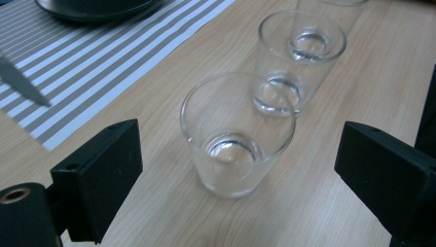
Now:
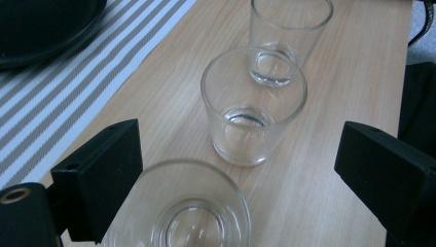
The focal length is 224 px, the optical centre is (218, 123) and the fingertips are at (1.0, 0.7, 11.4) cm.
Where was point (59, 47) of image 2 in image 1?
[129, 11]
